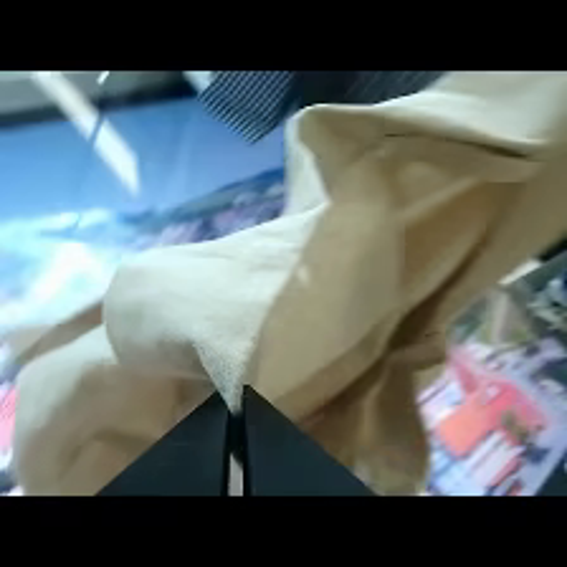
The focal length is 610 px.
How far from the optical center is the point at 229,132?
0.950 m

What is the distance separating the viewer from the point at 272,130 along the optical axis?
3.079ft

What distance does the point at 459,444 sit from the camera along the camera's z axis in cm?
79.6

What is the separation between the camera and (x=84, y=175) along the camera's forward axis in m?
0.795

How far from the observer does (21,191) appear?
2.439 feet

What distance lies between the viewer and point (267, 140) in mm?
944

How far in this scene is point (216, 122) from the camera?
957mm
